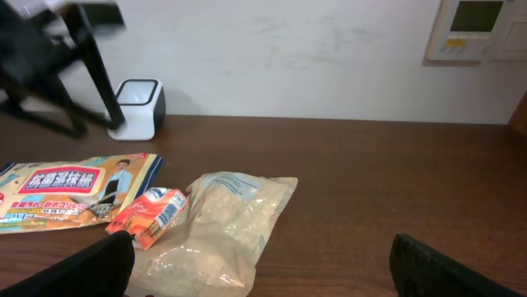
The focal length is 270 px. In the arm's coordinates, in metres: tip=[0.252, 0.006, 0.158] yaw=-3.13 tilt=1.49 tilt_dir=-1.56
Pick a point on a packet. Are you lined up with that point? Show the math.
Packet: at (59, 195)
Spot straight below the gripper: below the image
Error right in the image ≈ -0.248 m
Error up in the image ≈ 0.190 m
Image right, in the arm's axes = (cos(yaw), sin(yaw)) = (cos(-3.13), sin(-3.13)) = (-1.000, -0.012)
Image up, in the arm's axes = (-sin(yaw), cos(yaw)) = (0.012, -1.000)
Move = error right · image right + error up · image up = -0.248 · (-1.000, -0.012) + 0.190 · (0.012, -1.000) = (0.250, -0.187) m
New position = tip + move = (0.252, 0.006) + (0.250, -0.187) = (0.502, -0.181) m
Distance to move = √(0.250² + (-0.187)²) = 0.312 m
Lined up (within 0.02 m)? 0.312 ≥ 0.02, so no
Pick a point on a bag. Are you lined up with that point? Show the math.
Bag: at (198, 263)
Spot straight below the gripper: below the image
Error right in the image ≈ -0.056 m
Error up in the image ≈ 0.095 m
Image right, in the arm's axes = (cos(yaw), sin(yaw)) = (cos(-3.13), sin(-3.13)) = (-1.000, -0.012)
Image up, in the arm's axes = (-sin(yaw), cos(yaw)) = (0.012, -1.000)
Move = error right · image right + error up · image up = -0.056 · (-1.000, -0.012) + 0.095 · (0.012, -1.000) = (0.057, -0.094) m
New position = tip + move = (0.252, 0.006) + (0.057, -0.094) = (0.309, -0.088) m
Distance to move = √(0.057² + (-0.094)²) = 0.110 m
Lined up (within 0.02 m)? 0.110 ≥ 0.02, so no
